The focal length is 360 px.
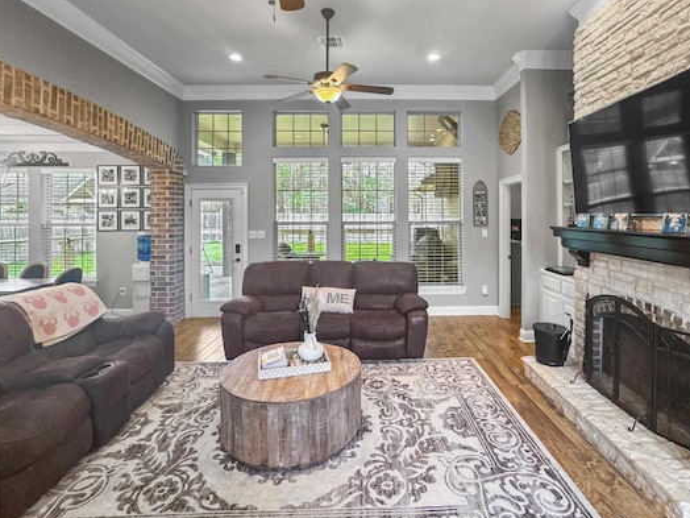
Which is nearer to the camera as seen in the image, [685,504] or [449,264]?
[685,504]

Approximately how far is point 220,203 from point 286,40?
2.66 meters

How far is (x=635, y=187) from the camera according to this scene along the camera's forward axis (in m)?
2.27

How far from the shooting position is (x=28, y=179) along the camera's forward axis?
19.8ft

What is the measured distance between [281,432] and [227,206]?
13.6 ft

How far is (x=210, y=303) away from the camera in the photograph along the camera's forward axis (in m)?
5.69

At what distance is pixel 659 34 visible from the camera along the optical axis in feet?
7.12

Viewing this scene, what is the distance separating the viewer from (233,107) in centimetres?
543

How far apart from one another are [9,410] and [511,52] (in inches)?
207

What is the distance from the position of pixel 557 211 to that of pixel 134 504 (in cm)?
457

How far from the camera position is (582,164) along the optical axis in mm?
2775

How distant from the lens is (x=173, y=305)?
534 centimetres

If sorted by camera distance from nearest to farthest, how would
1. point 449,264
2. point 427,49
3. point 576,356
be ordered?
1. point 576,356
2. point 427,49
3. point 449,264

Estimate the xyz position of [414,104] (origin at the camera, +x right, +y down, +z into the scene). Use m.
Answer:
(1.08, -2.36, 5.25)

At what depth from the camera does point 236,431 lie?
7.29 feet

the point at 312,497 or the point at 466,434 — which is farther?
the point at 466,434

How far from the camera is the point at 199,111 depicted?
5514mm

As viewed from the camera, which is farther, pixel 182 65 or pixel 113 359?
pixel 182 65

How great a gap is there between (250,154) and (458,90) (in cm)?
328

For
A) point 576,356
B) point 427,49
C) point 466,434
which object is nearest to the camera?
point 466,434

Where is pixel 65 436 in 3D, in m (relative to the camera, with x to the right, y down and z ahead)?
(-1.51, 0.96, 2.14)

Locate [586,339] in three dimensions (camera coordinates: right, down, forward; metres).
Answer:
(2.05, 0.67, 2.89)

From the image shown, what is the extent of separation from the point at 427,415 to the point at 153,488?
1755 millimetres
